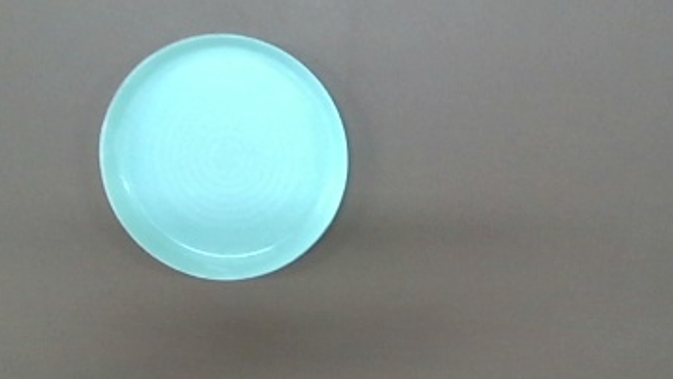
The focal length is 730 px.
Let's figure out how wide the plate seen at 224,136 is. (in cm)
~18.7 centimeters.
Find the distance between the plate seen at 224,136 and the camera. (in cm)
~55.4 centimeters.
